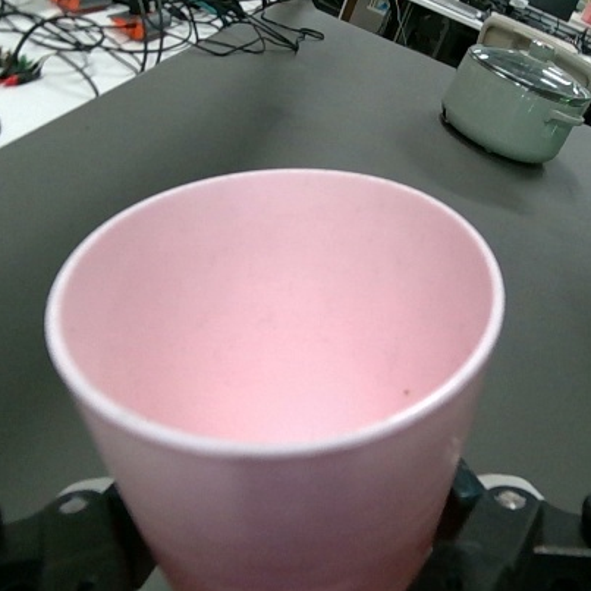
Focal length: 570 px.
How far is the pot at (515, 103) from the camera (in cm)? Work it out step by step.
True span ≈ 23.1 cm
Edge pixels: (458, 67), (575, 125)
Span in the image = √((575 − 458)² + (125 − 67)²) = 131 px
Depth = focal length × true span / span in the image = 570 × 23.1 / 131 = 100.5 cm
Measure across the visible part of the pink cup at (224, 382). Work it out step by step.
True span ≈ 5.9 cm
Edge pixels: (66, 382), (480, 382)
Span in the image = 480 − 66 = 414 px
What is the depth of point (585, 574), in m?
0.10
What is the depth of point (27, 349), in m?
0.38
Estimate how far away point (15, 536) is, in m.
0.10
